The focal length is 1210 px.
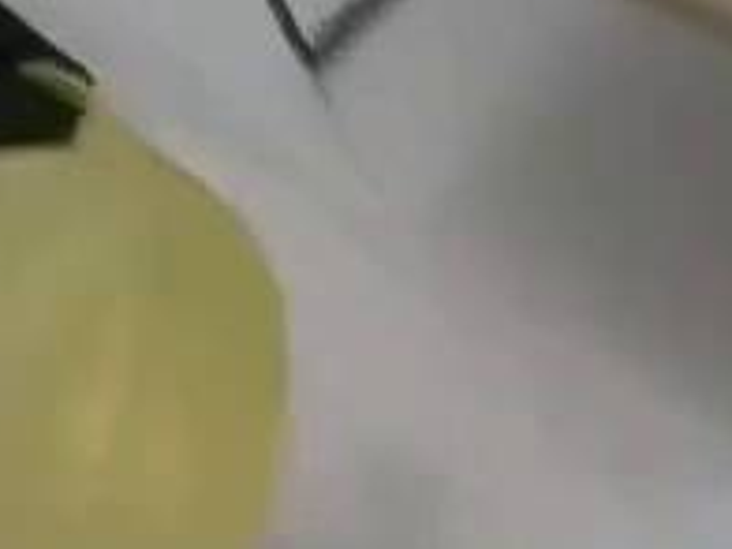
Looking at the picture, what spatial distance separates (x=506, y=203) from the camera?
1.471 ft

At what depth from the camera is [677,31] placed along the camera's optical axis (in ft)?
1.53

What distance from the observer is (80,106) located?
0.22 metres

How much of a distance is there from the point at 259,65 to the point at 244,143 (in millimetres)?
39

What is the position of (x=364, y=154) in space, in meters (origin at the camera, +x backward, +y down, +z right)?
(-0.477, -0.044, -0.003)

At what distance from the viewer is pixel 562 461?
0.39 meters

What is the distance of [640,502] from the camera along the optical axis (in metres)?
0.38

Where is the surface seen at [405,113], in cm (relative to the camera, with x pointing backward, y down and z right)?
(-48.2, -6.0, 1.3)

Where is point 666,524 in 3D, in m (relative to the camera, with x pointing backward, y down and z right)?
(-0.371, 0.075, 0.088)

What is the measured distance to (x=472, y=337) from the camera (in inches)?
16.64

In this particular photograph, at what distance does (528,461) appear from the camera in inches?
15.52

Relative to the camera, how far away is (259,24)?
0.53 m

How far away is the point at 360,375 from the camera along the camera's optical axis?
0.43 m

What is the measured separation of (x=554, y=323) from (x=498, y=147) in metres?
0.08
